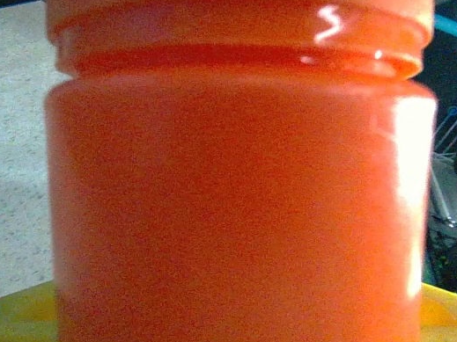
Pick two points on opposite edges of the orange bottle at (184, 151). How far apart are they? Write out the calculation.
Actual size: about 5.8 cm
Edge pixels: (48, 151), (429, 151)
Apparent size = 429 - 48 = 381 px
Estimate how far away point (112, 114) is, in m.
0.04
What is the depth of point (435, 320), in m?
0.06
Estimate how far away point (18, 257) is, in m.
0.26
